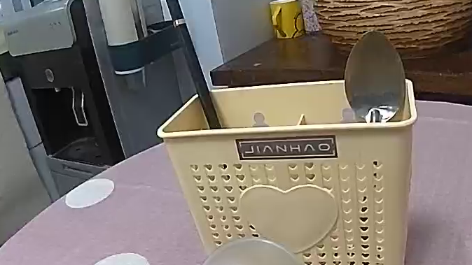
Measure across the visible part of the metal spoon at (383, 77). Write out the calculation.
Real size ≈ 3.6 cm
Edge pixels: (344, 77), (405, 77)
Size in pixels = 405 - 344 = 61 px
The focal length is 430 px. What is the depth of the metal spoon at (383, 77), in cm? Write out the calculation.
Depth = focal length * real size / size in pixels = 430 * 3.6 / 61 = 25.4 cm
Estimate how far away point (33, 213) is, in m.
1.13
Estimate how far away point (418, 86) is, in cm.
72.3
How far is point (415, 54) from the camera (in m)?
0.77
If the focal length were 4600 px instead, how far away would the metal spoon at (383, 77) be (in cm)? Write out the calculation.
Depth = focal length * real size / size in pixels = 4600 * 3.6 / 61 = 271.5 cm
